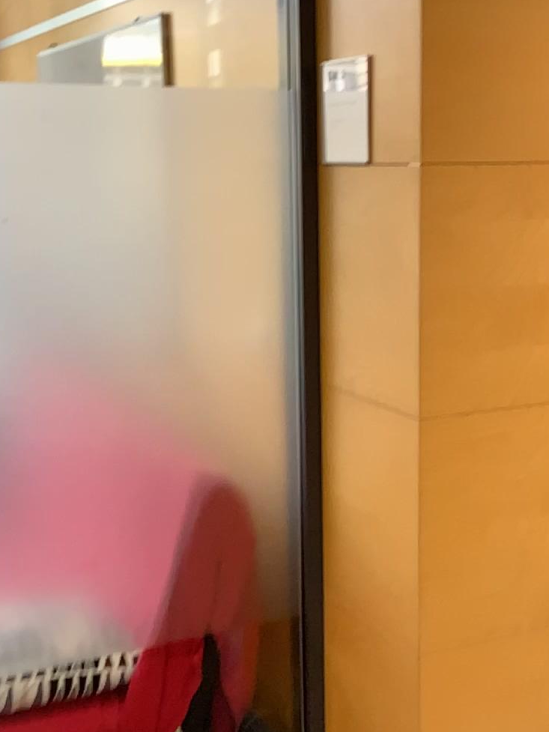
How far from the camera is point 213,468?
2.74 metres

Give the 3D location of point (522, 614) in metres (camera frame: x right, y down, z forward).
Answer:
(0.53, 0.53, 2.53)

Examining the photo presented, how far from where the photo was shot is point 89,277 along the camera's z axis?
2.54 meters

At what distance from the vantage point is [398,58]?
2.31 metres

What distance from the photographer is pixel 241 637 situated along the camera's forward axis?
2.89m

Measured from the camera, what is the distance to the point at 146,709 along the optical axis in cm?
281

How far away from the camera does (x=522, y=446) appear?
2459 millimetres

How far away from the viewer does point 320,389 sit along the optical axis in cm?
277

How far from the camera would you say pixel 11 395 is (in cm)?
251

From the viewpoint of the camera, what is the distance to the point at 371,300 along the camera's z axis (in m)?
2.47

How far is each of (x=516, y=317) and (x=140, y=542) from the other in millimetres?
974

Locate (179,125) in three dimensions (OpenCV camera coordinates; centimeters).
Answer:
(-20, -51, 258)

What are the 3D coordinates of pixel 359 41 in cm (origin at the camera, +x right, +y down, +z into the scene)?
(17, -66, 240)

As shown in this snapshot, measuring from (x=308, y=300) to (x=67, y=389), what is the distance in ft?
1.93
